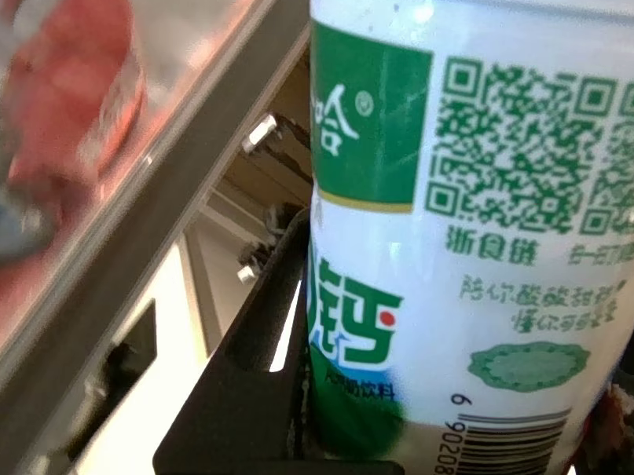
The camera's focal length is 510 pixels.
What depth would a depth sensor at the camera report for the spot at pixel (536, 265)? ~59 mm.
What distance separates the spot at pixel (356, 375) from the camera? ~77 mm.
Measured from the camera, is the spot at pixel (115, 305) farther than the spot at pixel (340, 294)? Yep.
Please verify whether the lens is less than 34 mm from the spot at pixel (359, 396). Nope.
